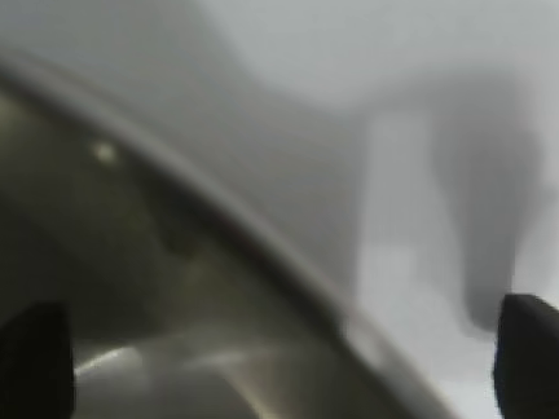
Quick one: depth of pixel [536, 408]? 108 mm.
Pixel [30, 369] is how far from the camera? 104 mm.
Which of pixel [32, 367] and pixel [88, 386] is the camera farther from? Pixel [88, 386].
What's the range from the camera to pixel [507, 329]? 118 mm.
In this picture, how far from the camera is pixel [546, 409]? 105 mm.
